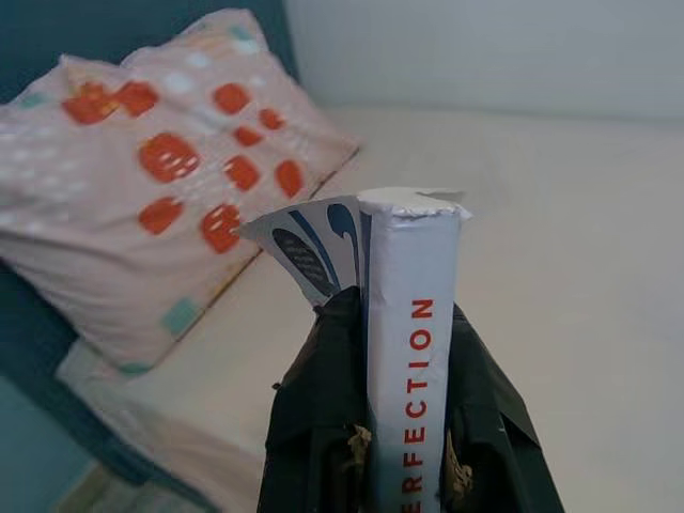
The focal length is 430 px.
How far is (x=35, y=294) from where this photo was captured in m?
0.599

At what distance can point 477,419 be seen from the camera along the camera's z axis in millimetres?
63

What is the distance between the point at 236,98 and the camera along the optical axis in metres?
0.665

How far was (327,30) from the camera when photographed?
958 mm

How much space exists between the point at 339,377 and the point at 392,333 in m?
0.011

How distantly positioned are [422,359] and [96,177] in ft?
1.747

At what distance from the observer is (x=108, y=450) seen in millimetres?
778

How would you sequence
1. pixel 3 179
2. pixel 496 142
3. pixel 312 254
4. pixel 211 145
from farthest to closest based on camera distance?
1. pixel 496 142
2. pixel 211 145
3. pixel 3 179
4. pixel 312 254

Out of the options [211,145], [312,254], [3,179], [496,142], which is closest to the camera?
[312,254]

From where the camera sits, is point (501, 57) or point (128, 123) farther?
point (501, 57)

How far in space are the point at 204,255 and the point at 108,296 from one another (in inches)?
4.98

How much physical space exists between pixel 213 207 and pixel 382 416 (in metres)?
0.560

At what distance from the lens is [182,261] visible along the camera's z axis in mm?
559

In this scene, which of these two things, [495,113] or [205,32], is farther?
[495,113]

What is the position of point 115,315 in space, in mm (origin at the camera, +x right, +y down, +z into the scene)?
(-270, 76, 517)

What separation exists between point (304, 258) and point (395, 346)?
89 mm

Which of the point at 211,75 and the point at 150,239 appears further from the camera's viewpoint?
the point at 211,75

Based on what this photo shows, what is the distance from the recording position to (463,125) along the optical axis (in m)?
0.861

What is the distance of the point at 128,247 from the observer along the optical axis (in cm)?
51.2

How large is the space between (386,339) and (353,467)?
0.74 inches

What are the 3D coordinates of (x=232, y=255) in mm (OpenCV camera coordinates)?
(-156, 5, 622)

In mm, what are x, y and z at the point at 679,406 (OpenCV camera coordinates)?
(302, 137, 382)

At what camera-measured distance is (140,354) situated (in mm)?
546
